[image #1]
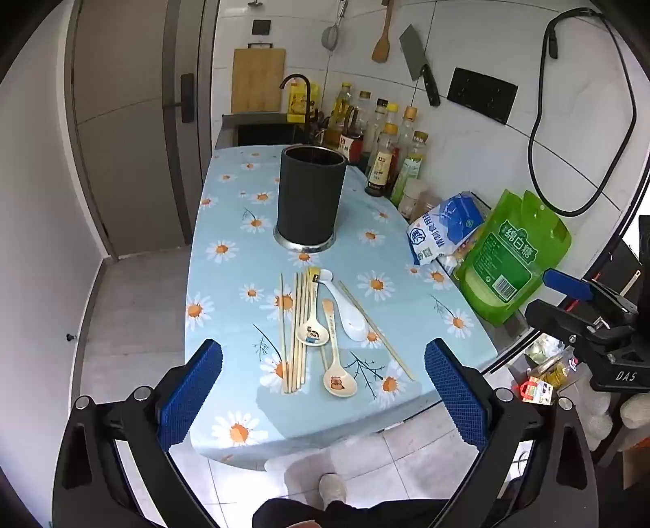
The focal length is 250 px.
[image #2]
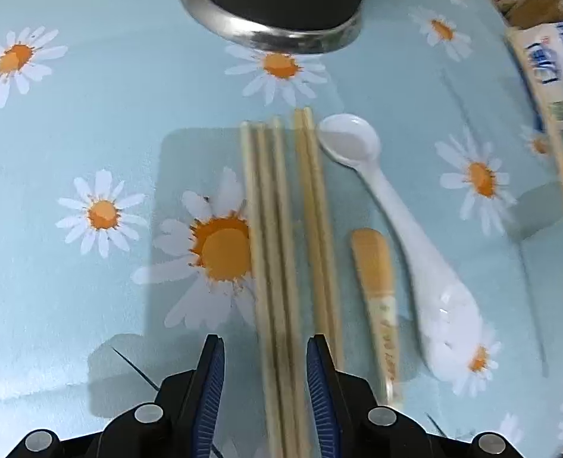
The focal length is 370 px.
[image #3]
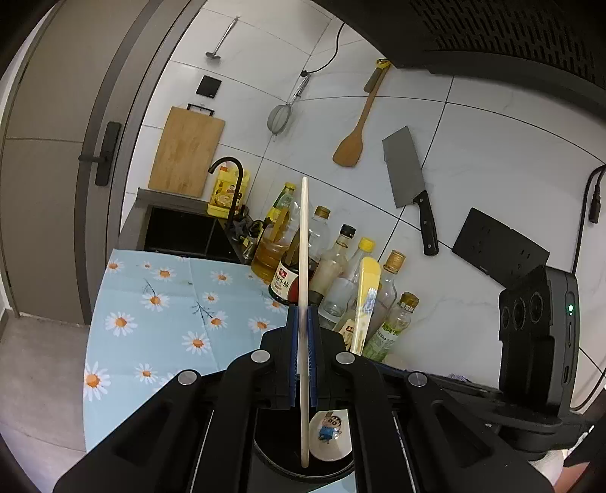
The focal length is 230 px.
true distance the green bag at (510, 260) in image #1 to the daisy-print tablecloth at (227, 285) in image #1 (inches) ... 18
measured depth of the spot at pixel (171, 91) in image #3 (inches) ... 26
